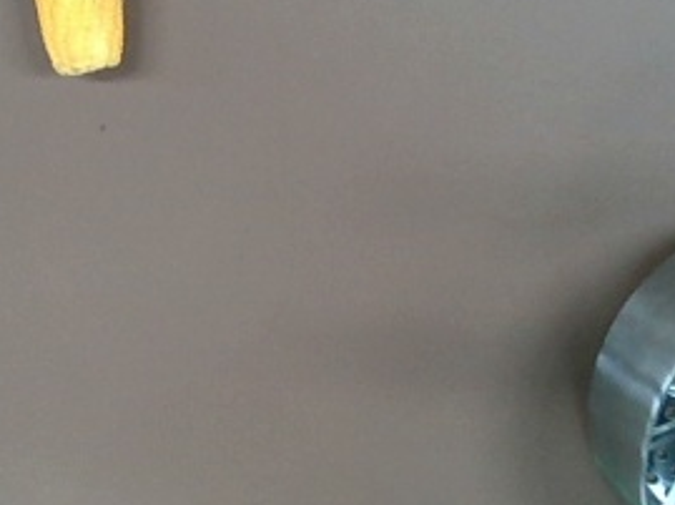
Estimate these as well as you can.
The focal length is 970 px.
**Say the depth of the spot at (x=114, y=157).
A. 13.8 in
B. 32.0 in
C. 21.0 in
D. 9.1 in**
C. 21.0 in

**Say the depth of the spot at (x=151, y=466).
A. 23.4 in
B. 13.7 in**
A. 23.4 in

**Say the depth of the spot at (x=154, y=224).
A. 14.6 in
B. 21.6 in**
B. 21.6 in

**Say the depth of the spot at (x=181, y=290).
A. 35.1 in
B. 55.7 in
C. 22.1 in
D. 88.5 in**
C. 22.1 in

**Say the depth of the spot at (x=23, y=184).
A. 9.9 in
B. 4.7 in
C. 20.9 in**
C. 20.9 in

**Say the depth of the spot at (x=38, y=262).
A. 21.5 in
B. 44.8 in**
A. 21.5 in

